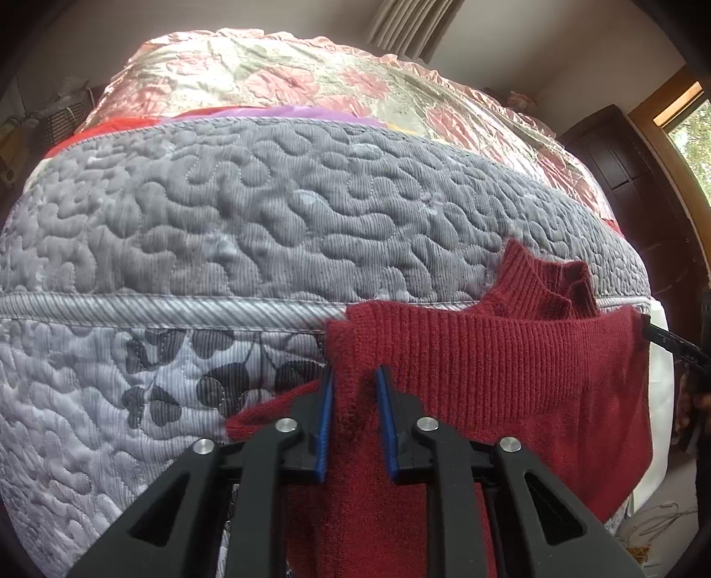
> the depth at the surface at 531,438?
132 mm.
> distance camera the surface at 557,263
195 mm.
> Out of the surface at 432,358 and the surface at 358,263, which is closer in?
The surface at 432,358.
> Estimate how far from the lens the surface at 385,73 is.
658 mm.
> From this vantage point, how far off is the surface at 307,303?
140 mm.
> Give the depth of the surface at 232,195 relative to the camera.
135 mm.
